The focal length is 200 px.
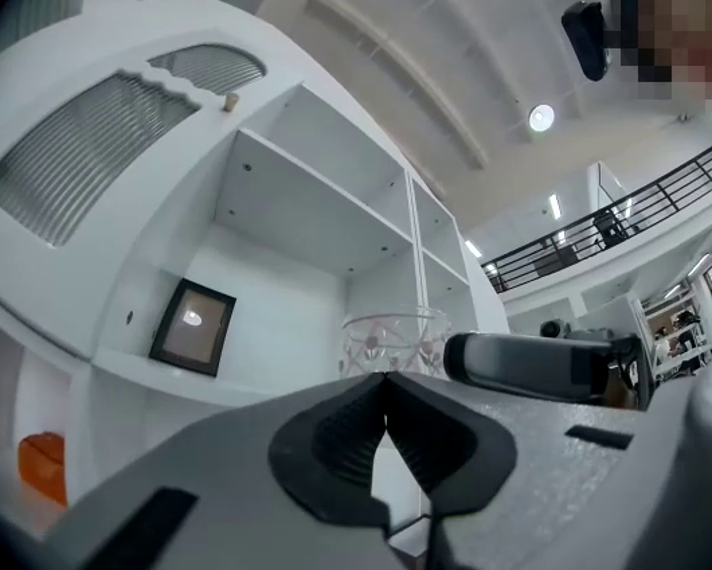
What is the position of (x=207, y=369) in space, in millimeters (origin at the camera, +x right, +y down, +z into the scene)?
(-263, 148, 310)

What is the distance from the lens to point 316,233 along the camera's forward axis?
424 millimetres

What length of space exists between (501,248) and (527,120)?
3.06 meters

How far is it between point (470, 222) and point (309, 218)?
5183 millimetres

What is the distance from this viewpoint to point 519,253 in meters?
3.27

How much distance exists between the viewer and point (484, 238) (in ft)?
14.79

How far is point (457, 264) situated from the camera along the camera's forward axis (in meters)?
0.64

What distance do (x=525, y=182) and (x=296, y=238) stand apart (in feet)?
17.11

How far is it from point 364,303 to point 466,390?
0.43 meters

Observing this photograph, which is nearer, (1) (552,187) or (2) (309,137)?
(2) (309,137)

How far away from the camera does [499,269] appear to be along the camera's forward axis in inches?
137.41

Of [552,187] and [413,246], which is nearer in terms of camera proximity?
[413,246]

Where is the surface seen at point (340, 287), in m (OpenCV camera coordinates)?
(-0.044, 0.006, 0.575)

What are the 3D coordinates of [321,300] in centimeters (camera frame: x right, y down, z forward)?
(-8.8, 4.0, 52.3)

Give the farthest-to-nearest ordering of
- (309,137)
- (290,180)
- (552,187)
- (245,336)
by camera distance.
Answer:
(552,187) → (309,137) → (245,336) → (290,180)

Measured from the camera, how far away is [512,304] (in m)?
2.97

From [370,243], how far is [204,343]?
0.38m

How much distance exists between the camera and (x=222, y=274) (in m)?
0.39

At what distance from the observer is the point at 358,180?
2.054 feet

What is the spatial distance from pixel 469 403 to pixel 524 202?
5518 millimetres

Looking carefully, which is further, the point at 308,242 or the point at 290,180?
the point at 308,242

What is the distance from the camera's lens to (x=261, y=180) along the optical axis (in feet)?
1.02

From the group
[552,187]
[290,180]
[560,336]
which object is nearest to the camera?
[560,336]
